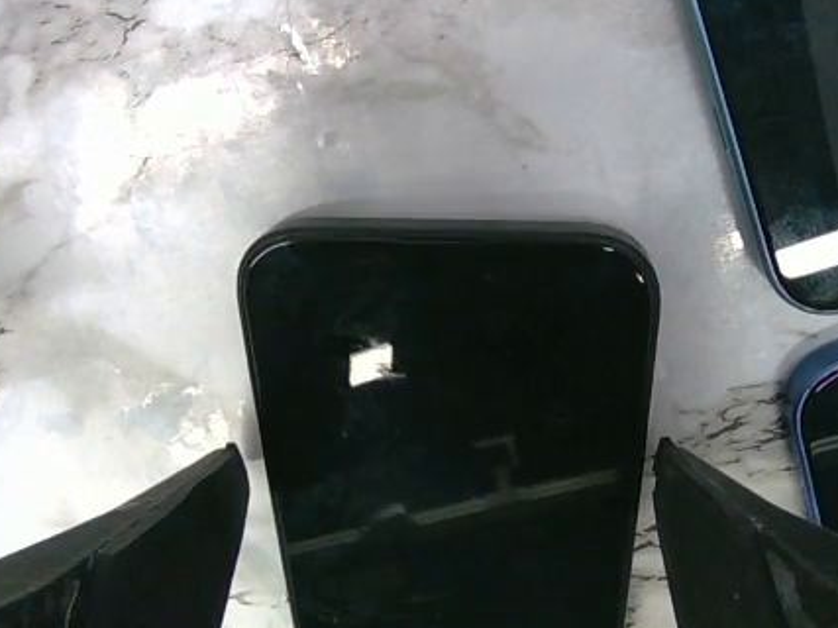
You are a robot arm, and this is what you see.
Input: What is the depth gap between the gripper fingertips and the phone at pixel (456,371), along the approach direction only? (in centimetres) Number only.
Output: 0.6
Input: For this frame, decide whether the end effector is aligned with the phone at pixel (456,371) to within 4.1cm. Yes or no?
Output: Yes
